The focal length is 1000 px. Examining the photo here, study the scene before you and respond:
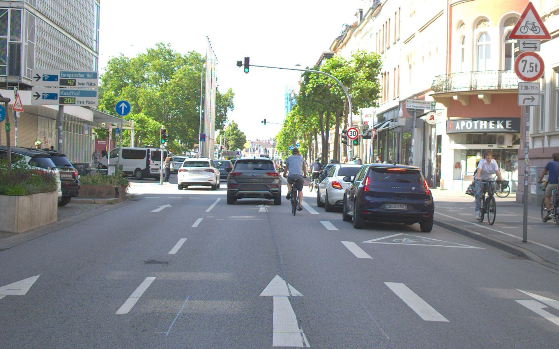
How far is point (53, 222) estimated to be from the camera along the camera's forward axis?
22.0m

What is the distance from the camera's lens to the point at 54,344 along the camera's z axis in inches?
323

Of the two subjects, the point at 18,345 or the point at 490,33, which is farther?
the point at 490,33

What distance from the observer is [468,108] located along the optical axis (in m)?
50.8

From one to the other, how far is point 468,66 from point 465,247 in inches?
1336

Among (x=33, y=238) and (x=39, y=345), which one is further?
(x=33, y=238)

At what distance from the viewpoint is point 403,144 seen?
70598 mm

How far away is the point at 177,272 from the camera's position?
13206 mm

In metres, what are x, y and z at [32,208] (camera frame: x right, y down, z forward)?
(-4.87, 0.74, 19.86)

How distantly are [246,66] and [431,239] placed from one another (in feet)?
107

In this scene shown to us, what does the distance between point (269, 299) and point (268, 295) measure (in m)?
0.16

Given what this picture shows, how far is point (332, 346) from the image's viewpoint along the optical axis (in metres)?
8.21

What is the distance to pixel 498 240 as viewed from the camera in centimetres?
1992

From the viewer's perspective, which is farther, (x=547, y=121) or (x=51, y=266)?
(x=547, y=121)

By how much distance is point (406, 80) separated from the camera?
7091 centimetres

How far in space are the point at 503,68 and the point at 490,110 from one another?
2.16 metres

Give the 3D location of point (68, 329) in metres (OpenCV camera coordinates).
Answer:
(-1.87, 1.41, 8.91)

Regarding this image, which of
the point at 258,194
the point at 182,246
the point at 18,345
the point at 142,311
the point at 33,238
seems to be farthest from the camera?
the point at 258,194

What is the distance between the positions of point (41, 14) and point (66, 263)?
45294 mm

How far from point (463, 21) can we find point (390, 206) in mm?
31700

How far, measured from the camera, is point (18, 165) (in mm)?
21253

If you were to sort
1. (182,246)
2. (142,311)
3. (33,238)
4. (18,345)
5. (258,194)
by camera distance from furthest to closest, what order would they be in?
(258,194) → (33,238) → (182,246) → (142,311) → (18,345)

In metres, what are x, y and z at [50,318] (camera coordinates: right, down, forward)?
(-2.19, 1.41, 9.61)
